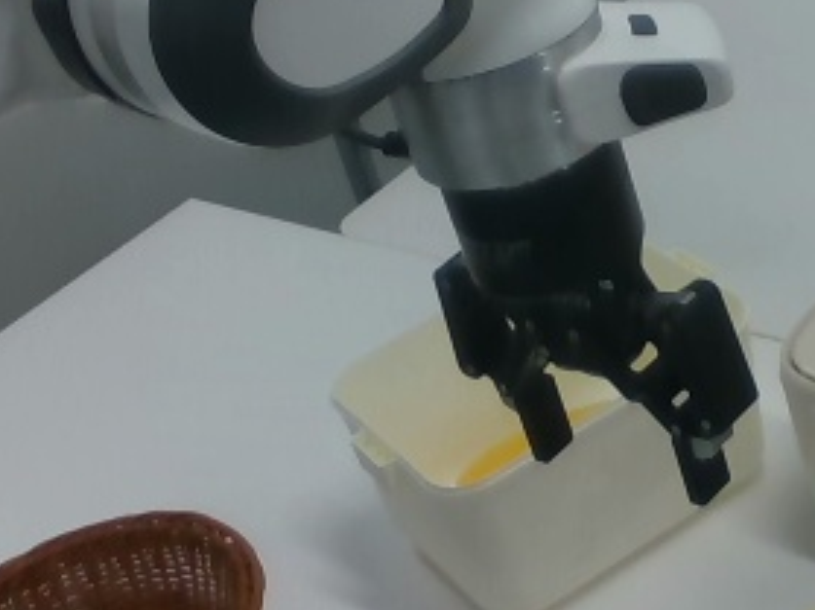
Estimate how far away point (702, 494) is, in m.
0.746
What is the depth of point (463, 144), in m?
0.657
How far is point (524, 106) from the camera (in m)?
0.648
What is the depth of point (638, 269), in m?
0.710
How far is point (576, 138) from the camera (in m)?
0.663
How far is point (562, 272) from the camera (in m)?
0.690
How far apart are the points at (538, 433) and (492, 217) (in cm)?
15.2
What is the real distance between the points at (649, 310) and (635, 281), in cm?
1.4
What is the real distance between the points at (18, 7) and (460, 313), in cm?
23.1
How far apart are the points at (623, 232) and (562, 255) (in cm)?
2.9
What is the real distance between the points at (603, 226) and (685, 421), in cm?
9.0
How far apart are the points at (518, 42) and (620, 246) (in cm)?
10.1
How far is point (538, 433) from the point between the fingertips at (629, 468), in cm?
4.6
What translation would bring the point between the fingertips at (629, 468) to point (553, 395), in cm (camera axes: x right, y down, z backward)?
-3.5, -3.1, -1.9
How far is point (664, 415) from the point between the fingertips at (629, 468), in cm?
6.8
